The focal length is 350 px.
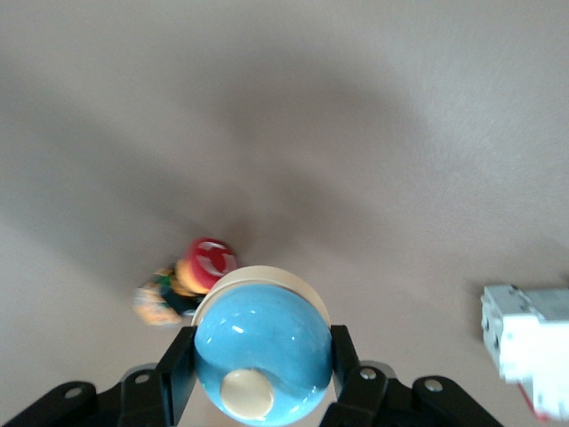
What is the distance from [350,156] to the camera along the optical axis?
0.694 ft

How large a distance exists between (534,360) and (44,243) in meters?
0.364

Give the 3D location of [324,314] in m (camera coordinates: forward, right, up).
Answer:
(0.145, 0.016, -0.042)

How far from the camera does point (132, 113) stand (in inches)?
9.28

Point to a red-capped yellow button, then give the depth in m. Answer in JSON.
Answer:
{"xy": [191, 277], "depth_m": 0.227}

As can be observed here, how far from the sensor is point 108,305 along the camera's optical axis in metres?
0.296

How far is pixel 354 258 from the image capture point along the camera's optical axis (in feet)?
0.757

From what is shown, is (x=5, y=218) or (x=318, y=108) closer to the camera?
(x=318, y=108)

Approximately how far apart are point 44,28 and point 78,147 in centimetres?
8.0

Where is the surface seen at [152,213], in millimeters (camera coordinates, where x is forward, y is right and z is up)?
(257, -100, 1)

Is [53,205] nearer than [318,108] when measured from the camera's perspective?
No

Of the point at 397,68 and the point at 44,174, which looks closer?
the point at 397,68

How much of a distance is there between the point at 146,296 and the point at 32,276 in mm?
139

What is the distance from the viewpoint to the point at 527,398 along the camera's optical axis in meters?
0.211

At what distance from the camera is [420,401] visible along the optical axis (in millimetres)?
100

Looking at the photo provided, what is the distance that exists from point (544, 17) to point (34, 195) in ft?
1.179

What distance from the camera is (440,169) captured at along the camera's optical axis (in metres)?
0.202

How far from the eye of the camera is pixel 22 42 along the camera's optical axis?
238 millimetres
